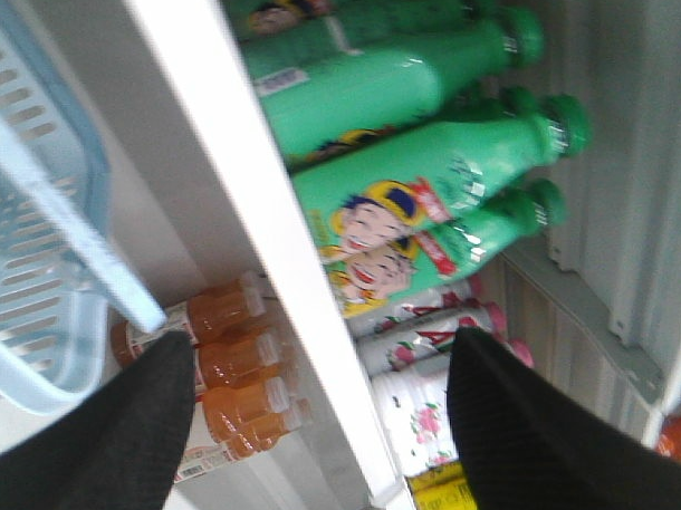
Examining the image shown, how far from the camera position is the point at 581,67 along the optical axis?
1.289ft

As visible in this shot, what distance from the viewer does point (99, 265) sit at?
258 millimetres

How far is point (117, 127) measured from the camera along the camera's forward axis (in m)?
0.620

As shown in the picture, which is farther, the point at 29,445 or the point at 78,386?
the point at 78,386

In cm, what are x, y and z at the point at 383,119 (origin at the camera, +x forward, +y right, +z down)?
(36.2, 2.8, -8.9)

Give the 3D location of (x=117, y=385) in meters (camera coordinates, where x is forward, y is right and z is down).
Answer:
(0.091, -0.037, 0.021)

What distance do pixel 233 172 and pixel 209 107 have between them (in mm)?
37

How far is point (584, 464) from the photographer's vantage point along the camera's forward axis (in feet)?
0.234

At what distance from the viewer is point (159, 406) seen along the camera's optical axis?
9.2 cm

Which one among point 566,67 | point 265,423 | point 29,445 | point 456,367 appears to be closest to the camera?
point 29,445

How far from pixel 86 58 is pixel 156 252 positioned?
0.273 m

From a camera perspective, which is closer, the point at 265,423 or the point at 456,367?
the point at 456,367

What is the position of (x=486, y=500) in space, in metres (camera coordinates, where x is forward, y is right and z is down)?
(0.103, 0.026, 0.044)

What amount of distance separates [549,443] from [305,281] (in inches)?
10.59

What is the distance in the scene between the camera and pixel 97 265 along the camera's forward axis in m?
0.257

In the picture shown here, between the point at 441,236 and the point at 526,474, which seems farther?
the point at 441,236

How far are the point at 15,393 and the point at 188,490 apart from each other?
2.009ft

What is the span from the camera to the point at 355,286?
0.423 m

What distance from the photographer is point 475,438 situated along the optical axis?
0.350 feet

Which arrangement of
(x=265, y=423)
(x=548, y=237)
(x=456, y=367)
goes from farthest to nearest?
(x=265, y=423)
(x=548, y=237)
(x=456, y=367)

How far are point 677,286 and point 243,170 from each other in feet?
0.984

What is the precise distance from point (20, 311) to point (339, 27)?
0.283 meters

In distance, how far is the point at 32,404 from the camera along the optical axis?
0.276 meters
